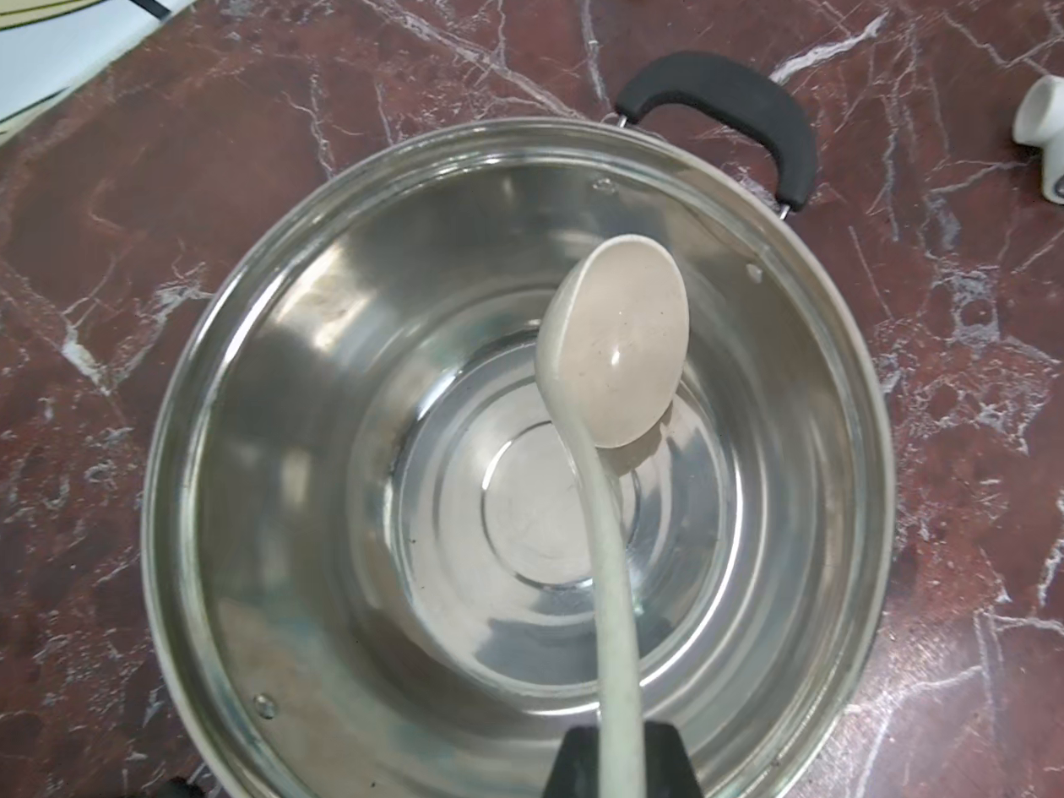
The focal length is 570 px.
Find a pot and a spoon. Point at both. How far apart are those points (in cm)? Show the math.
Pot: at (362, 530), depth ≈ 27.3 cm
Spoon: at (610, 348), depth ≈ 25.7 cm
Difference across the image ≈ 14.4 cm
Depth difference = 27.3 - 25.7 = 1.6 cm
Distance = √(difference across the image² + depth difference²) = √(14.4² + 1.6²) = 14.5 cm
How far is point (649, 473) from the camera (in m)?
0.315
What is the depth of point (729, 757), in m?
0.198
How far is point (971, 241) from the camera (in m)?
0.343
